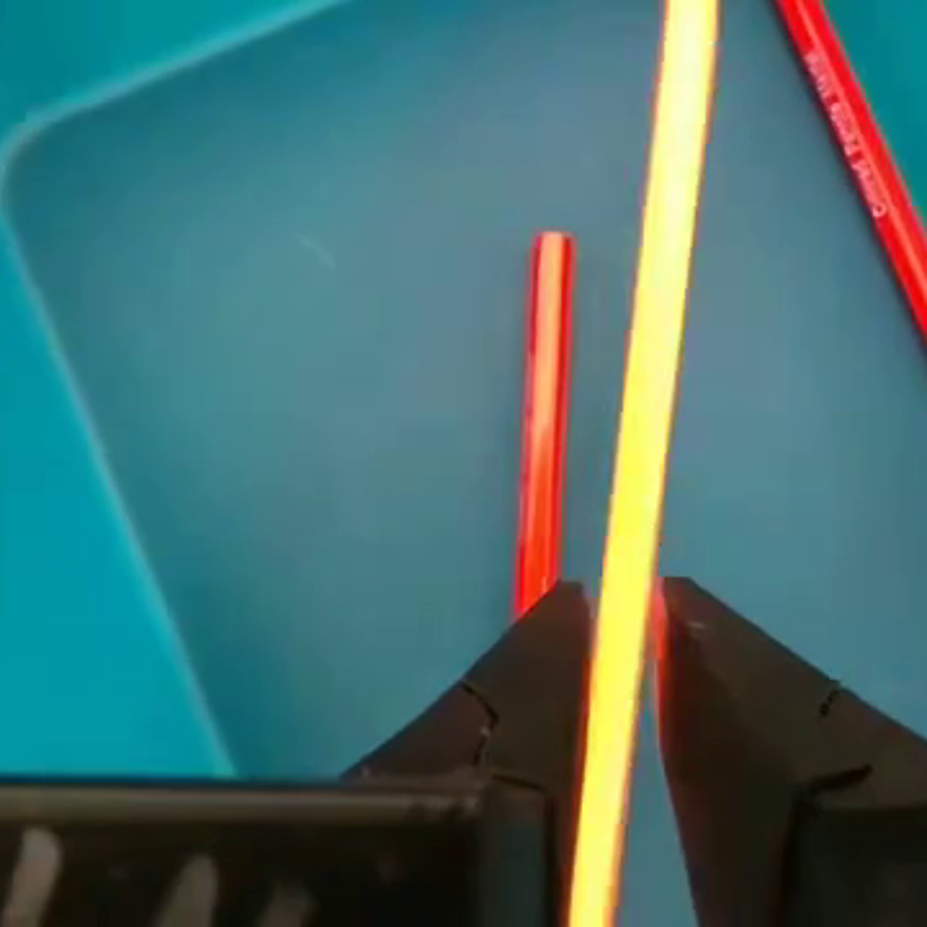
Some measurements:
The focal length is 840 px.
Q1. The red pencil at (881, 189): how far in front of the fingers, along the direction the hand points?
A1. Close to 70 mm.

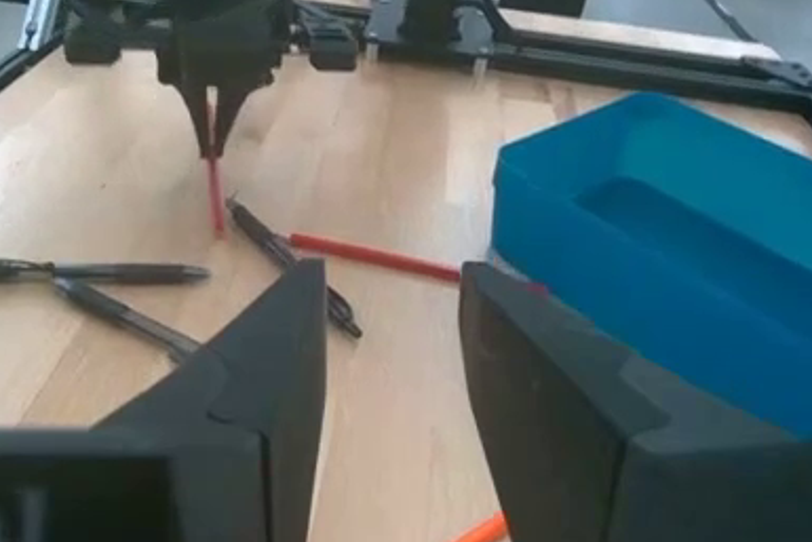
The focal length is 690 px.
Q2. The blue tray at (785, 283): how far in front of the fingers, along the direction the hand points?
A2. Close to 296 mm.

